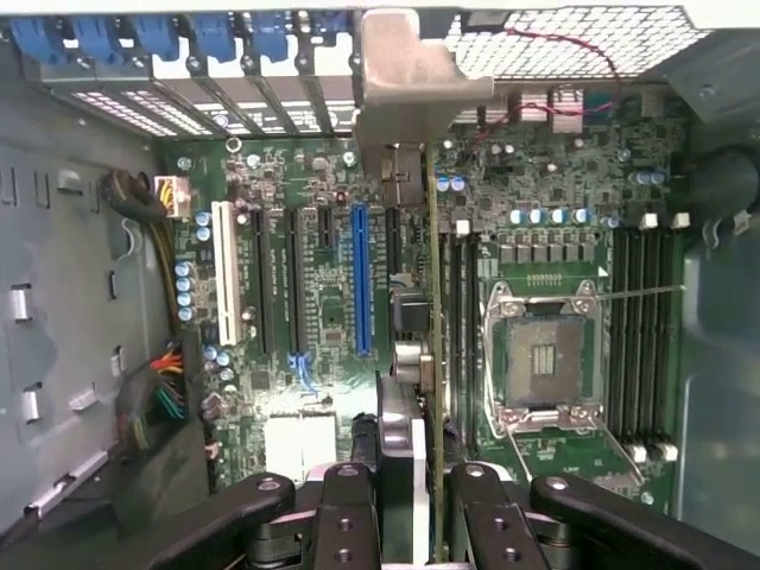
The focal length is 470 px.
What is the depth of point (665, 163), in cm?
29.1
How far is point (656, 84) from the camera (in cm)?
25.1
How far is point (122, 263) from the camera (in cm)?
24.4
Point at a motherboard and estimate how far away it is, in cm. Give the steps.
Position in the image: (561, 225)
Endpoints: (179, 299), (679, 305)
Size in pixels = sqrt((679 - 179)^2 + (305 - 299)^2) = 500 px
Actual size: about 31.6 cm
Distance = focal length * actual size / size in pixels = 470 * 31.6 / 500 = 29.7 cm
